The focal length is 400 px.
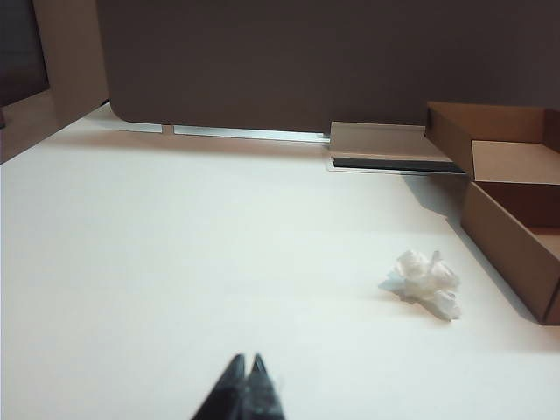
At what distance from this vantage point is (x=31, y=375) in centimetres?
28.0

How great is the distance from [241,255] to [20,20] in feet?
11.308

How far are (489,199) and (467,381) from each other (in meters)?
0.225

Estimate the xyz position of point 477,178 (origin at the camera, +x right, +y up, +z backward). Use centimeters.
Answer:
(23.8, 4.0, -50.0)

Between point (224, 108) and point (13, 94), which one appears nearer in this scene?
point (224, 108)

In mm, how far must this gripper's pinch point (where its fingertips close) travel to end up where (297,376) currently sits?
214

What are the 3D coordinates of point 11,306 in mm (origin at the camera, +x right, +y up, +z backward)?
(-236, -82, -341)

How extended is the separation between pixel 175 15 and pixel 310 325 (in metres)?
0.597

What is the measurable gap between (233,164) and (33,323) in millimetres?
401

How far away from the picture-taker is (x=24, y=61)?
307.6 centimetres

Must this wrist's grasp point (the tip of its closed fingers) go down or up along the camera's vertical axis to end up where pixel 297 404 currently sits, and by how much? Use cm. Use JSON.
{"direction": "down", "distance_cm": 9.4}

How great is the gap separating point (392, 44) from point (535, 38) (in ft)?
0.797

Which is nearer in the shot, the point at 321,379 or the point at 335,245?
the point at 321,379

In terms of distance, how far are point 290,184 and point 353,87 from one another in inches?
10.15

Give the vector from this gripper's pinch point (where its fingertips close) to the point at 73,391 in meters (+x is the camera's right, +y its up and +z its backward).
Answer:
(-0.136, -0.085, -0.176)

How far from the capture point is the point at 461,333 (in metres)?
0.339

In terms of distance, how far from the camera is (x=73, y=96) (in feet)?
9.103

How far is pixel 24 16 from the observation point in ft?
9.463

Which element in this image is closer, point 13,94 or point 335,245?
point 335,245

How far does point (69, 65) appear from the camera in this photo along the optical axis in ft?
8.731

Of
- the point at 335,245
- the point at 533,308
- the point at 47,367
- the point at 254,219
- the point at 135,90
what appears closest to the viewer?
the point at 47,367

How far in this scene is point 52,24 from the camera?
253.0 centimetres

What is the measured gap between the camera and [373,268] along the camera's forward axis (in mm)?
419

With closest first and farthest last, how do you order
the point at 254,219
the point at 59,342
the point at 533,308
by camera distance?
the point at 59,342
the point at 533,308
the point at 254,219

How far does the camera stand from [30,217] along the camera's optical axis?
0.475m

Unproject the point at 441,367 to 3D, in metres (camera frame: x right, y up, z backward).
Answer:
(0.118, -0.120, -0.306)

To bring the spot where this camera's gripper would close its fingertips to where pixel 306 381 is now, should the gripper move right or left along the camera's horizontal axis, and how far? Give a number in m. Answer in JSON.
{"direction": "right", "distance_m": 0.023}
